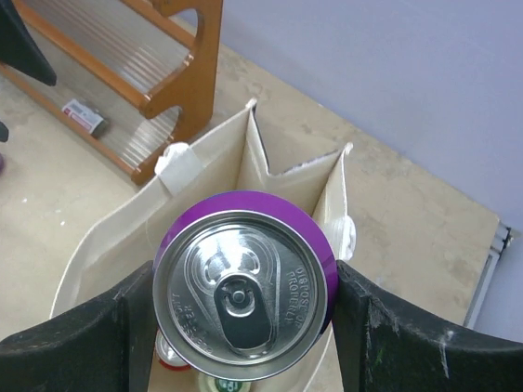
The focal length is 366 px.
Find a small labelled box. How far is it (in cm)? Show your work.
Pixel: (85, 115)
Opposite edges: (68, 102), (103, 131)
Size in the image = √((103 - 68)² + (131 - 102)²) = 45 px
Real size ≈ 7.7 cm
Depth = focal length × real size / size in the image = 366 × 7.7 / 45 = 62.6 cm
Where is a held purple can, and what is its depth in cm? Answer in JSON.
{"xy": [240, 283], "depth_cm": 11.8}
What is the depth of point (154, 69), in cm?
69.2
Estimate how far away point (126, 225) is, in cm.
29.2
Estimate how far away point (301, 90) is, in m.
0.727
